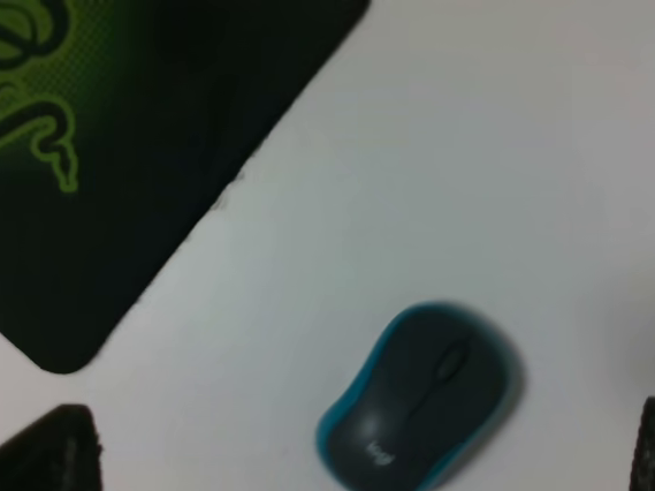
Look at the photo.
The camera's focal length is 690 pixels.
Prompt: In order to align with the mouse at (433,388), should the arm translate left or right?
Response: right

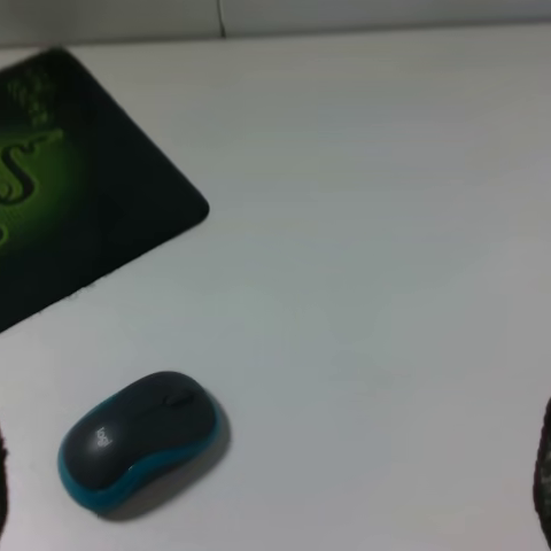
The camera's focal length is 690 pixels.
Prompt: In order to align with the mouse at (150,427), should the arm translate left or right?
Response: left

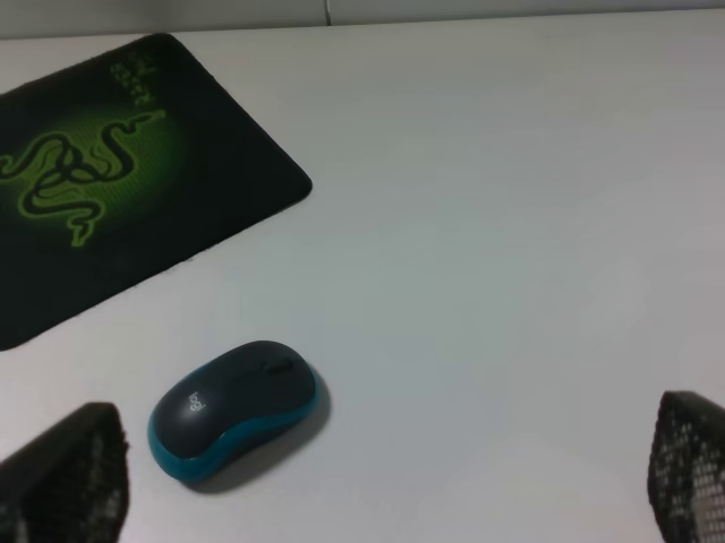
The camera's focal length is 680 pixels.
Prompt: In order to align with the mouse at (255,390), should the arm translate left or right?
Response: left

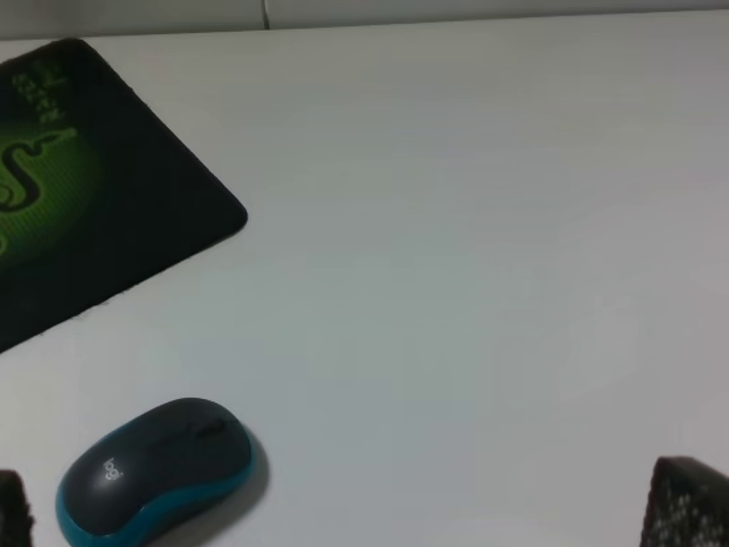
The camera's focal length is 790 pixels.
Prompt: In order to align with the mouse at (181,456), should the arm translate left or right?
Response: left

